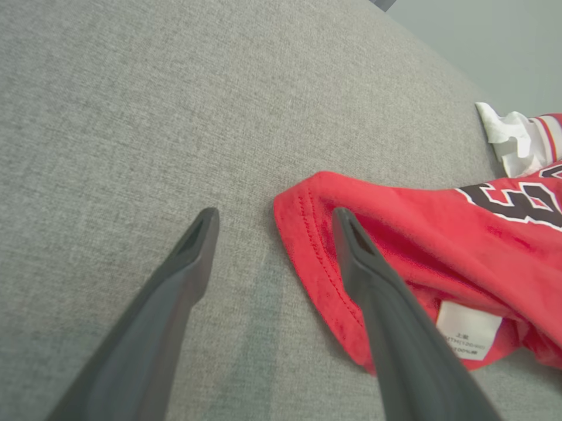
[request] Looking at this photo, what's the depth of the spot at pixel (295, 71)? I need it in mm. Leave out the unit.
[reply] 176
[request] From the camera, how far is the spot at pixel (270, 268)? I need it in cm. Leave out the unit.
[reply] 12.8
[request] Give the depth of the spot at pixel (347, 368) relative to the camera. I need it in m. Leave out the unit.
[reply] 0.134
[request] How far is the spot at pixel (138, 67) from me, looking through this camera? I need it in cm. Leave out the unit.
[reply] 12.4
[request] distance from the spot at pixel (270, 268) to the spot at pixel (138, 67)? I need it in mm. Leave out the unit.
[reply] 108
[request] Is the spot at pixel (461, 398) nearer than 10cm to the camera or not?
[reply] Yep.
